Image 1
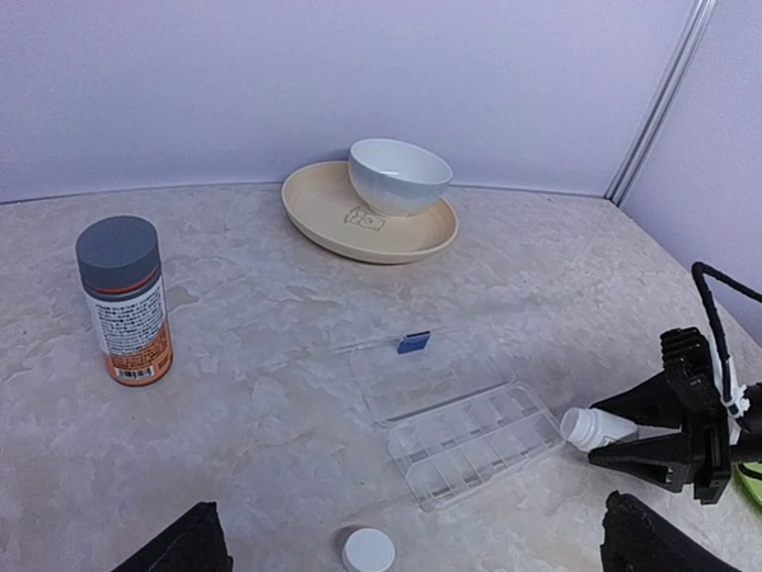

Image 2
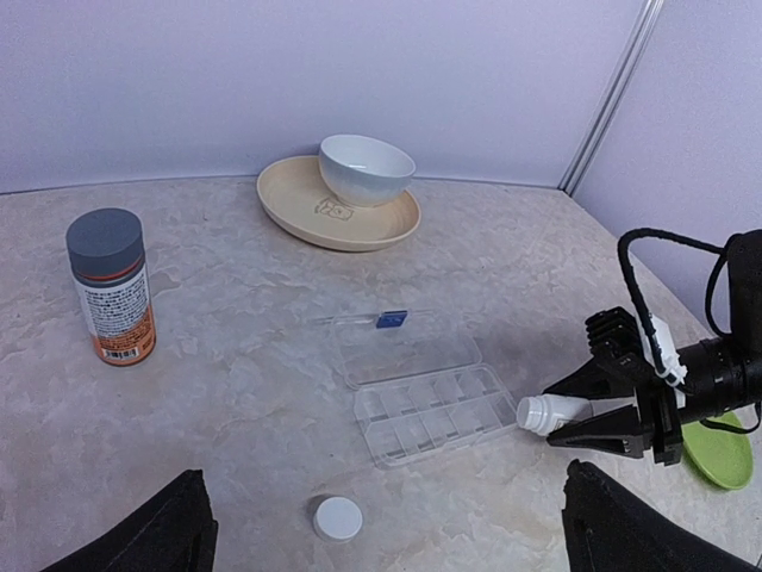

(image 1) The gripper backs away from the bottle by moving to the left.
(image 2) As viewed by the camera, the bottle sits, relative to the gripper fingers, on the left.
